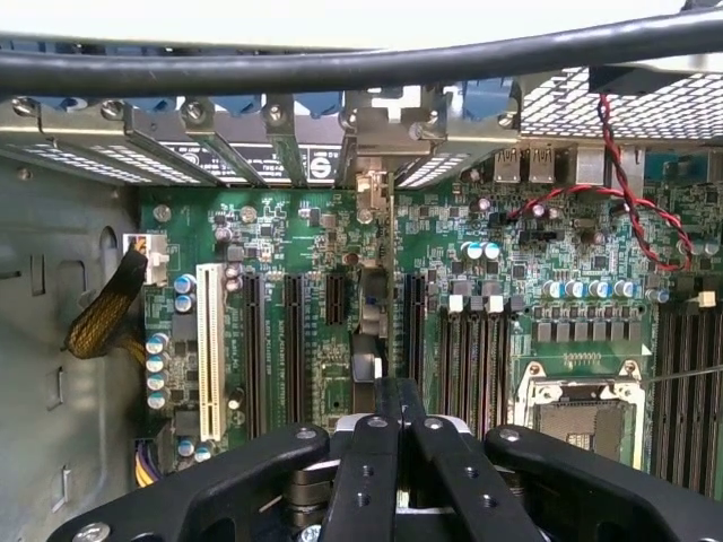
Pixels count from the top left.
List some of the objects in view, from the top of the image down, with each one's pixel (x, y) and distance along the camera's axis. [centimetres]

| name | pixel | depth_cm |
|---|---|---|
| white PCI slot | [209, 277] | 21.2 |
| black memory slot | [415, 286] | 22.7 |
| black memory slot | [294, 291] | 22.2 |
| black memory slot | [444, 315] | 23.3 |
| black memory slot | [477, 318] | 22.7 |
| black memory slot | [469, 320] | 22.8 |
| green motherboard | [552, 321] | 23.9 |
| black memory slot | [253, 325] | 22.2 |
| black memory slot | [502, 344] | 23.4 |
| black memory slot | [453, 365] | 23.4 |
| black memory slot | [489, 367] | 23.6 |
| black memory slot | [485, 378] | 23.6 |

